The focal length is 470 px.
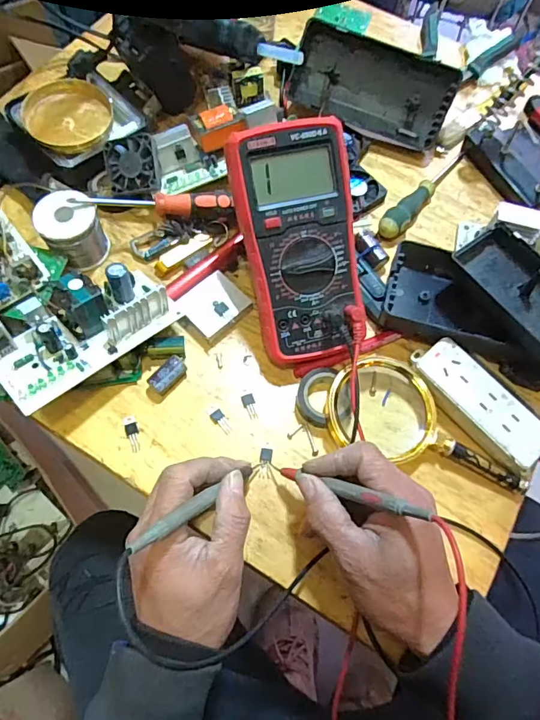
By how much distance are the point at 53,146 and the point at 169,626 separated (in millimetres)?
429

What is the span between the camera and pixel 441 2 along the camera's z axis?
40.10 inches

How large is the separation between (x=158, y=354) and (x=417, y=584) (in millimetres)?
264

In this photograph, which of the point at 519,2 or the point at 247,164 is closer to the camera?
the point at 247,164

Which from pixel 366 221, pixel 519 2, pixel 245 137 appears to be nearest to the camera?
pixel 245 137

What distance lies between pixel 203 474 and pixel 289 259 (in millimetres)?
177

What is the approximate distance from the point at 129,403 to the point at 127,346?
51 millimetres

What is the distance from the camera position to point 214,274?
1.420 ft

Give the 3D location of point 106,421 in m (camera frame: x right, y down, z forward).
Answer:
(-0.138, 0.052, 0.397)

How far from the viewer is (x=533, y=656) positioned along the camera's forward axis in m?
0.296

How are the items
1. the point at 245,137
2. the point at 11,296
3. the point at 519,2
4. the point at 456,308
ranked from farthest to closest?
the point at 519,2 → the point at 456,308 → the point at 11,296 → the point at 245,137

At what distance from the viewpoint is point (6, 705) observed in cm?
59.6

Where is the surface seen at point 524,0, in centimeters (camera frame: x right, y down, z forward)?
(55.1, -77.8, 102.3)

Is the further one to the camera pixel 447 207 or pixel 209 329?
pixel 447 207

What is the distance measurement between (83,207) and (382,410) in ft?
1.040

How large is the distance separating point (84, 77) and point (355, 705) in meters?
0.902

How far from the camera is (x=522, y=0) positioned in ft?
3.346

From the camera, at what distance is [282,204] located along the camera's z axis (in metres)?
0.360

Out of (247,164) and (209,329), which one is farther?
(209,329)

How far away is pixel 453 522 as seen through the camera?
1.235ft

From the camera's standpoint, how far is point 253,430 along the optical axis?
0.397 m

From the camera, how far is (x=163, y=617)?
0.951 feet

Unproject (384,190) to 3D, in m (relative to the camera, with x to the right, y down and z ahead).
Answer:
(0.119, -0.177, 0.492)
